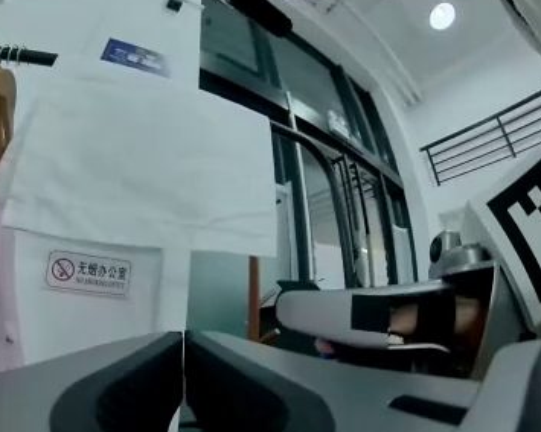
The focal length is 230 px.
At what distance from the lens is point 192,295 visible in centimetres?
103.7

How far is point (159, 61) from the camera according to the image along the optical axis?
2.695 ft

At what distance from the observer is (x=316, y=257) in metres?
1.774

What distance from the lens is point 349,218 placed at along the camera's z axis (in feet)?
7.490

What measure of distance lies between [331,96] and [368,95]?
150.5 cm

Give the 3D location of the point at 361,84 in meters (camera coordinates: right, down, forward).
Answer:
(1.814, -2.368, 4.148)

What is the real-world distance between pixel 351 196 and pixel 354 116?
69.44 inches

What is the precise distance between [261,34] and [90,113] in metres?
2.865

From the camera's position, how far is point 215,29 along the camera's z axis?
2.006 meters

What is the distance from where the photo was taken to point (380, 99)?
4.193 m

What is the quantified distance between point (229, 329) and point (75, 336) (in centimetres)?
82.6

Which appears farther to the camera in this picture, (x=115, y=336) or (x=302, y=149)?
(x=302, y=149)

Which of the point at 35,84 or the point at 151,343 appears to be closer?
the point at 151,343

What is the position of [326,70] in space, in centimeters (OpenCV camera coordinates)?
(106.0, -235.3, 365.7)

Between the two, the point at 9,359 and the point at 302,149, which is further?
the point at 302,149

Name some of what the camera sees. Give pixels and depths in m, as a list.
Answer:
- rail (34, 60): 0.199 m
- white cloth (139, 163): 0.276 m

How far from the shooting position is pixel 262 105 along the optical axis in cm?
178.7

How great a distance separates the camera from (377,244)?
2.619 meters
